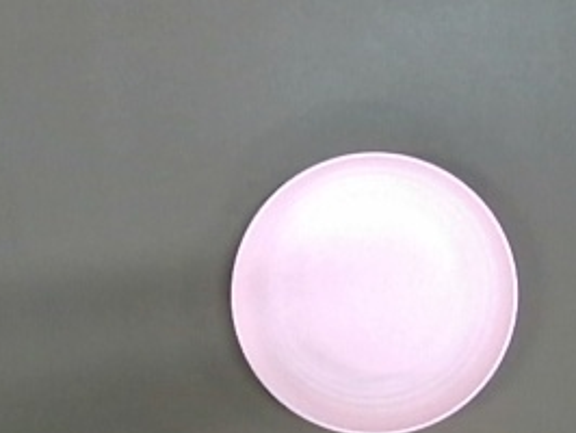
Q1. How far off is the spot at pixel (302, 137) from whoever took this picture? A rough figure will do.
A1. The depth is 59 cm.

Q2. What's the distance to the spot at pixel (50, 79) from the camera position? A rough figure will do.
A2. I'd estimate 60 cm.

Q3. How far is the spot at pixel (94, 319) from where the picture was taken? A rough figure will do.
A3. 62 cm.

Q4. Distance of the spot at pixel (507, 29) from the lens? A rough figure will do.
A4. Maybe 58 cm.

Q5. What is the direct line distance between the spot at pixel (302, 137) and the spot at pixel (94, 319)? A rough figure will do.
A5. 20 cm

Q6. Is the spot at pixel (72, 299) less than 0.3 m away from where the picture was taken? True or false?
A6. false

